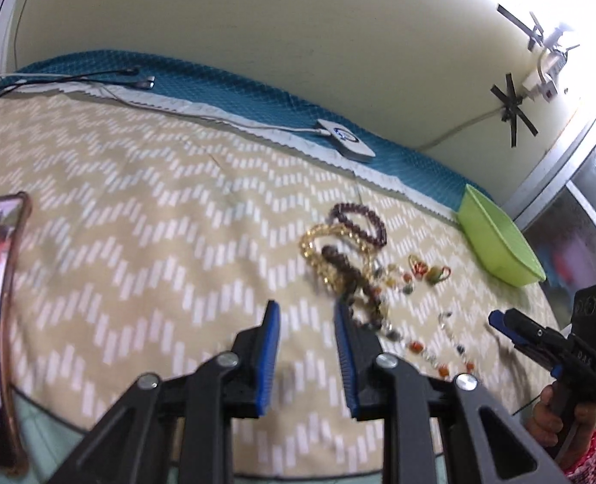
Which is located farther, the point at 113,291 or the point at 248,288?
the point at 248,288

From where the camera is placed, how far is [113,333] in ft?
0.32

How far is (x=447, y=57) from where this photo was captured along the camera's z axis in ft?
1.07

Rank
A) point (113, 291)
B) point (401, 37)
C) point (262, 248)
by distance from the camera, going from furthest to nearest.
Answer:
point (401, 37)
point (262, 248)
point (113, 291)

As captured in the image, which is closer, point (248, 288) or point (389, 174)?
point (248, 288)

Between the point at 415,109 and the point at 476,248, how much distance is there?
0.894 feet

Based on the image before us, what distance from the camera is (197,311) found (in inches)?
4.90

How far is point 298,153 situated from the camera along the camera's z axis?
27.8 cm

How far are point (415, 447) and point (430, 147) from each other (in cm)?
55.4

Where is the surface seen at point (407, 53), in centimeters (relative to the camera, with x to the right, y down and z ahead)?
(17.8, -31.5, 32.9)

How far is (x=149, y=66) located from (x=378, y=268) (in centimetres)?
42.9

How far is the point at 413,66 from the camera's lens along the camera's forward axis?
34.8 cm

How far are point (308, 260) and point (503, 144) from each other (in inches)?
23.99

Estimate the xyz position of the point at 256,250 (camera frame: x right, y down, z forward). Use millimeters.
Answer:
(-26, 5, 166)

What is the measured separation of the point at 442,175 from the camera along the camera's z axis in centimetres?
49.7

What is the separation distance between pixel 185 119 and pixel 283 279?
20.2cm

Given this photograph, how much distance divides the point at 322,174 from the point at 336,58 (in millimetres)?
234

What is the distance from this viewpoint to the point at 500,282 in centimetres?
30.3

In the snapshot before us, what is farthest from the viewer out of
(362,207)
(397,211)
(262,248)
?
(397,211)

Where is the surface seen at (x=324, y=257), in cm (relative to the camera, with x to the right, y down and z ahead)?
(1.8, 1.0, 17.4)

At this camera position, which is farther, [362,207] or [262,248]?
[362,207]

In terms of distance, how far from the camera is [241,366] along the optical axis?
0.07 metres

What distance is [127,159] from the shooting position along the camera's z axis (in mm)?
169
